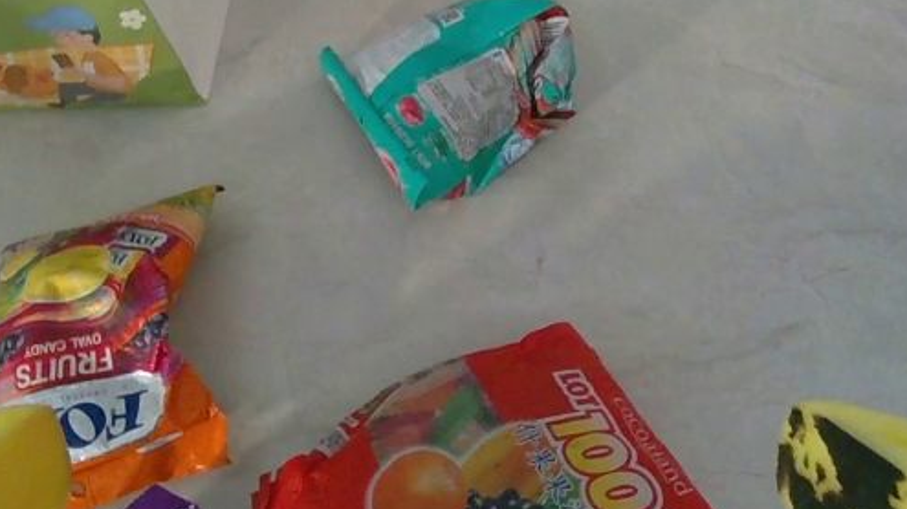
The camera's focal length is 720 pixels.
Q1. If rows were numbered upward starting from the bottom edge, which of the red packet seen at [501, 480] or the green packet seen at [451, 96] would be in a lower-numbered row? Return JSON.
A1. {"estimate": "the red packet"}

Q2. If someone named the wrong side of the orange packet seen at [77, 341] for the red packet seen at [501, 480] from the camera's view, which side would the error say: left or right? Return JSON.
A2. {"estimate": "left"}

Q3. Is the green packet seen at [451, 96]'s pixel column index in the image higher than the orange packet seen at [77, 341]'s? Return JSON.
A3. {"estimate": "yes"}

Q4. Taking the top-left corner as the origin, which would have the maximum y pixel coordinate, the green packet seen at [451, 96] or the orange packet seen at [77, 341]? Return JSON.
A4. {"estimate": "the orange packet"}

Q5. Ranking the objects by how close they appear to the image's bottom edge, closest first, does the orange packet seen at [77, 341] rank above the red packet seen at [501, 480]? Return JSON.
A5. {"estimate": "no"}

